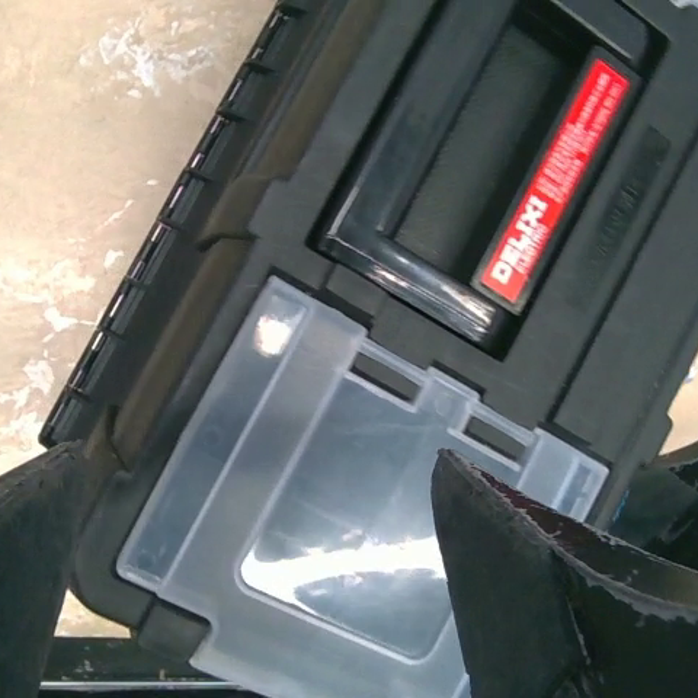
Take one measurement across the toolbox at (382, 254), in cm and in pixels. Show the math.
True span ≈ 19.5 cm
Edge pixels: (194, 154), (667, 406)
Apparent span = √((667 − 194)² + (406 − 154)²) = 536 px
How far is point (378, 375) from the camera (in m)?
0.202
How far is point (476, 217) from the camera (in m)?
0.208
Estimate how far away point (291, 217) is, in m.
0.192
